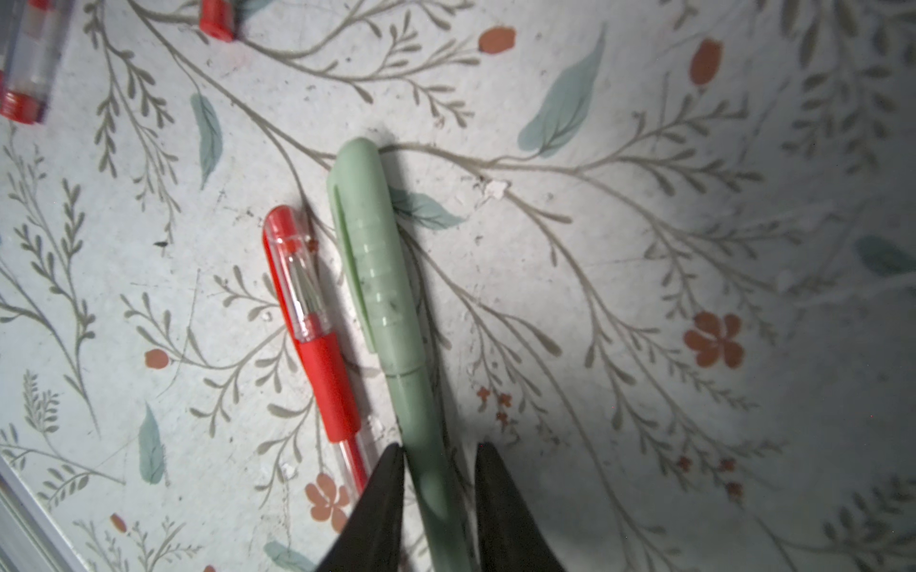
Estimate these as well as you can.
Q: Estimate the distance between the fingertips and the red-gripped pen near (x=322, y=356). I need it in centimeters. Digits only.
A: 4.7
